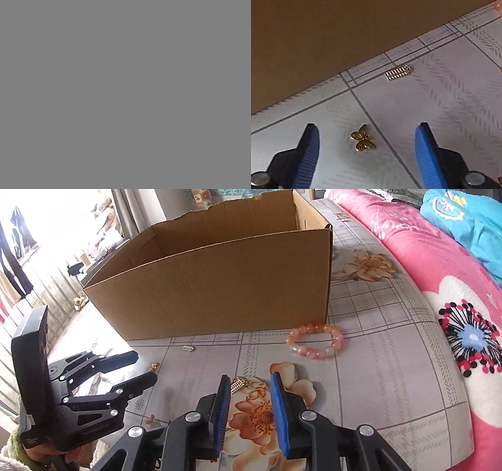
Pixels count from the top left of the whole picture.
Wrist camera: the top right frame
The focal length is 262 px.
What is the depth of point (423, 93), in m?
0.159
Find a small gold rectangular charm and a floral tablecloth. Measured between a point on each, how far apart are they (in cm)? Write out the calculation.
Small gold rectangular charm: pixel (397, 74), depth ≈ 16.9 cm
Floral tablecloth: pixel (452, 119), depth ≈ 14.6 cm
Gap in the image plane ≈ 4.0 cm
Depth gap = 16.9 - 14.6 = 2.3 cm
Straight-line distance = √(gap in the image plane² + depth gap²) = √(4.0² + 2.3²) = 4.6 cm
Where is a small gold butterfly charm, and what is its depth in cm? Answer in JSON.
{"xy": [363, 138], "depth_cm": 13.9}
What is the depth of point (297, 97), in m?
0.157
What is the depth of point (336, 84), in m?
0.164
